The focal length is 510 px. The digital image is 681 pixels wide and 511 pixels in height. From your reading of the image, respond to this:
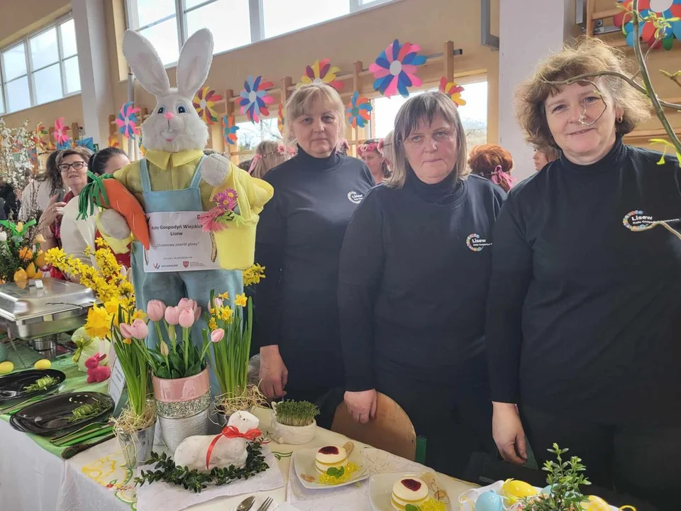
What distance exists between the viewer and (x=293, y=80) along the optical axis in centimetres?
490

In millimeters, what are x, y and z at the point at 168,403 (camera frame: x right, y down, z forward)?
(-346, 297, 1022)

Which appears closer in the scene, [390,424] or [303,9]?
[390,424]

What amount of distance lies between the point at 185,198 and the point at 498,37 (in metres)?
2.98

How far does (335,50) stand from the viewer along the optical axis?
4.55 meters

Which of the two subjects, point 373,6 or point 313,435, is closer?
point 313,435

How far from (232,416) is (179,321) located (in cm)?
22

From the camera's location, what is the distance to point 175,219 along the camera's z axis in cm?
115

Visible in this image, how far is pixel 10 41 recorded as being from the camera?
8703 millimetres

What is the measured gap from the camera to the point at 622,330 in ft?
3.14

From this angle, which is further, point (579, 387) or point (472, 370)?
point (472, 370)

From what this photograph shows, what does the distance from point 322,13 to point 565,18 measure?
2.47 metres

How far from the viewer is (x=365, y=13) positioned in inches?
169

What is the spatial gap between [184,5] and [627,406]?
254 inches

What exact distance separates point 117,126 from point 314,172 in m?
6.27

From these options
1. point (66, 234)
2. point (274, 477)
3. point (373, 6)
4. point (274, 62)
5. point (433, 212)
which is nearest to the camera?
point (274, 477)

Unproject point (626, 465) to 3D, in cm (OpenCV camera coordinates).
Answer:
(55, 40, 98)

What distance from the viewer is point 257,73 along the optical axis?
524 centimetres

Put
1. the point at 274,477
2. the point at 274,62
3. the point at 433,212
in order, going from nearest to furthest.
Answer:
the point at 274,477, the point at 433,212, the point at 274,62

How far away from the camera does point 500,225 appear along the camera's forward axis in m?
1.08

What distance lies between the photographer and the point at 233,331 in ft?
3.76

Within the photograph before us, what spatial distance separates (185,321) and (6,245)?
148 cm

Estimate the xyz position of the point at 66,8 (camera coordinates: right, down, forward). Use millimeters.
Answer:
(-3917, -3532, 7266)
